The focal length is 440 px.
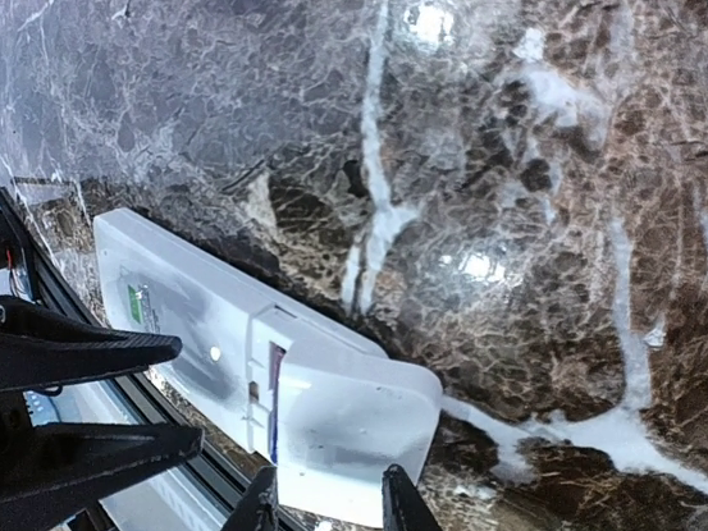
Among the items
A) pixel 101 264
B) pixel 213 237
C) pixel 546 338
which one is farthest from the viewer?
pixel 101 264

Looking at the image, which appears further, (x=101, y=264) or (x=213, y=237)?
(x=101, y=264)

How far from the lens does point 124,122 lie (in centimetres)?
15.3

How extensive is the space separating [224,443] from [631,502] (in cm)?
15.8

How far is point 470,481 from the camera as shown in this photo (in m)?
0.099

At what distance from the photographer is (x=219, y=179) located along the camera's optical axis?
12.4 cm

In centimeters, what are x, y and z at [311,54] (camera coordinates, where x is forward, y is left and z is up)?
(9.2, 0.9, 4.8)

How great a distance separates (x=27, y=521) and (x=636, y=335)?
0.143 m

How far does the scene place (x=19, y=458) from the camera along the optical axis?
9.7 centimetres

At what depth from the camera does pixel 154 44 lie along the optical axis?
0.128 m

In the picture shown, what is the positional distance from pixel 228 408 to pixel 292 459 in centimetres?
3.4

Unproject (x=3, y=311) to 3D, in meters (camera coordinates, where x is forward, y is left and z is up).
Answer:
(0.110, 0.114, -0.015)

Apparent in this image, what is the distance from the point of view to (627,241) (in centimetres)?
6.4

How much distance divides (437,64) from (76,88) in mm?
196

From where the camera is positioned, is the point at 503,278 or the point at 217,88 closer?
the point at 503,278

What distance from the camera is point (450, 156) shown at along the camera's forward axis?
8.0 centimetres

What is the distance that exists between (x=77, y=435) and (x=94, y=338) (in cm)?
3.7

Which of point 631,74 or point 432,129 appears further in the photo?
point 432,129

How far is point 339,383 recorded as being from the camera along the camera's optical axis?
90 mm

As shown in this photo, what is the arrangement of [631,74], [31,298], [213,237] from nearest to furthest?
[631,74] → [213,237] → [31,298]

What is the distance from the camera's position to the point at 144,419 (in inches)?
9.45

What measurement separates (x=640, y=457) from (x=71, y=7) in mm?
285

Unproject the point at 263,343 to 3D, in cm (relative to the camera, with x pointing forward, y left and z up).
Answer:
(10.7, 2.3, -2.0)
